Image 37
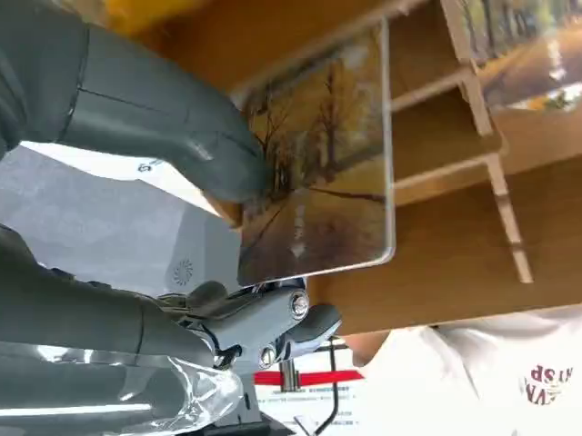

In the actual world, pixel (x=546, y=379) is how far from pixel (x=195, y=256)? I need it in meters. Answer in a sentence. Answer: In the real scene, pixel (x=546, y=379) and pixel (x=195, y=256) are separated by 1.01 m, point to point.
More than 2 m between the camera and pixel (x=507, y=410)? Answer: no
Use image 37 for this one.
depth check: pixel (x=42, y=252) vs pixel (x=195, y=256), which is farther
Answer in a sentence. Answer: Of pixel (x=42, y=252) and pixel (x=195, y=256), the camera is farther from pixel (x=42, y=252).
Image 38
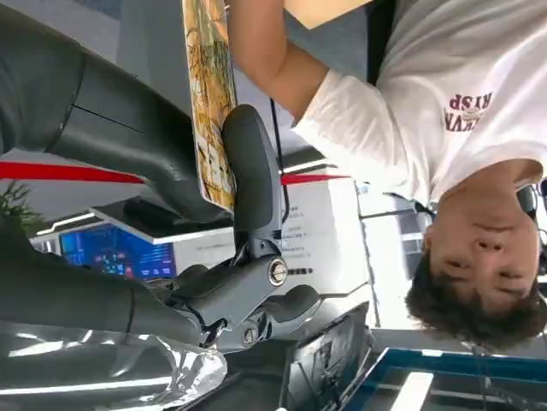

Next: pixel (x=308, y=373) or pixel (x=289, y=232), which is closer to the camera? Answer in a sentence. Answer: Of pixel (x=308, y=373) and pixel (x=289, y=232), the lower depth value goes to pixel (x=308, y=373).
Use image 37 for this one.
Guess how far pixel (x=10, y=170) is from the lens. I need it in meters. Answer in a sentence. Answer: The distance between the lens and pixel (x=10, y=170) is 1.60 m.
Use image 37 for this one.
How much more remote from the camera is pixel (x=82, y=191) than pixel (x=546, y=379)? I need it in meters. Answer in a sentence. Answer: Along the optical axis, pixel (x=82, y=191) is offset behind pixel (x=546, y=379) by 1.18 m.
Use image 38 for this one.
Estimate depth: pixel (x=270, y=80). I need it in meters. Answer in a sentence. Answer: The z-distance from the camera to pixel (x=270, y=80) is 0.61 m.
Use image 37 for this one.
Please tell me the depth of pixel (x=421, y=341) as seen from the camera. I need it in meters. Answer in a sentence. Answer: The range from the camera to pixel (x=421, y=341) is 0.64 m.
